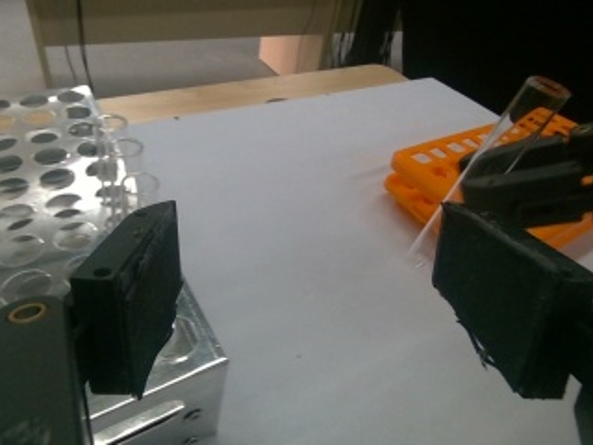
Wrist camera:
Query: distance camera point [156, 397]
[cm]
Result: 14.3
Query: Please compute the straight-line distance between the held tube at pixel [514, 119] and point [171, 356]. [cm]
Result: 15.5
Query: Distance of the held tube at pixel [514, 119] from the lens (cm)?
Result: 15.3
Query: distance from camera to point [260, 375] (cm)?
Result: 22.8
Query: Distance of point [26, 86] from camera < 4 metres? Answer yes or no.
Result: Yes
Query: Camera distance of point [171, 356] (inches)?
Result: 5.9
